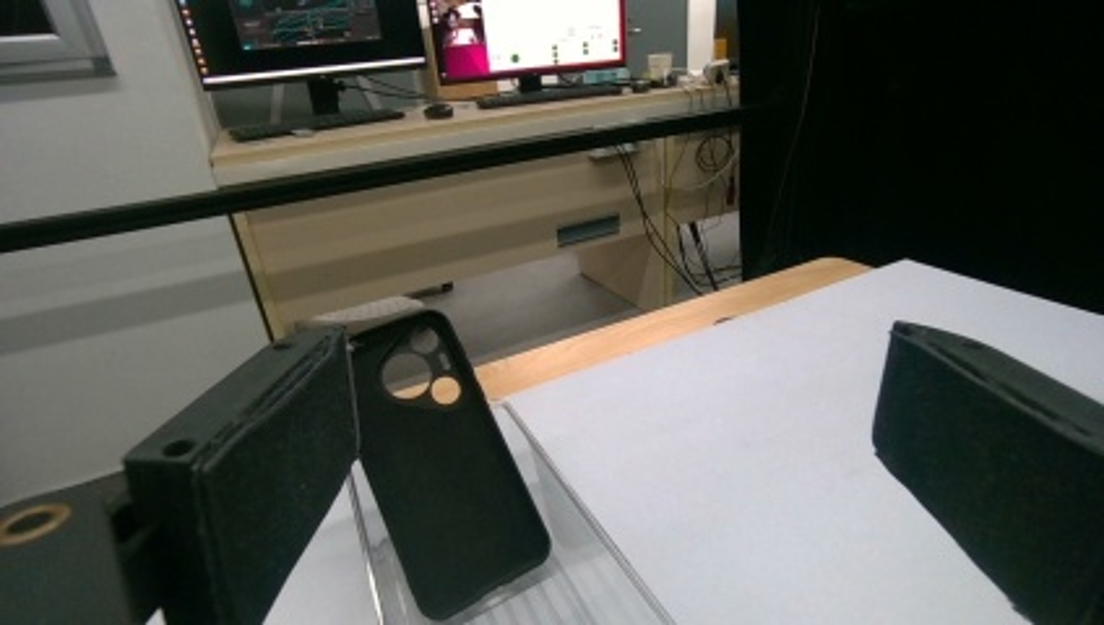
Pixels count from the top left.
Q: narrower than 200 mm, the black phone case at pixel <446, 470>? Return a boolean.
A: True
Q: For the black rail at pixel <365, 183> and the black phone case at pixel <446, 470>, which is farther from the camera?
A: The black rail
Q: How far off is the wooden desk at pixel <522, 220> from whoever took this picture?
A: 156.4 cm
